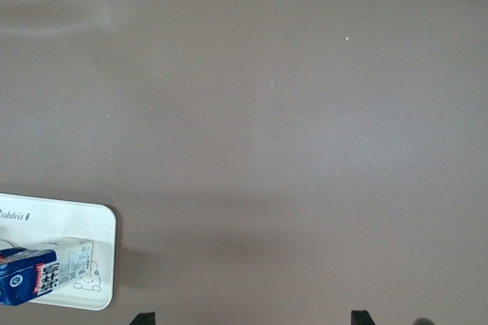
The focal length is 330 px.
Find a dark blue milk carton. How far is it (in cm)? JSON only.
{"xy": [32, 269], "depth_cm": 51.0}
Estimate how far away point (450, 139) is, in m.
0.605
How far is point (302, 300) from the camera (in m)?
0.654
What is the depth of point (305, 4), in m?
0.601
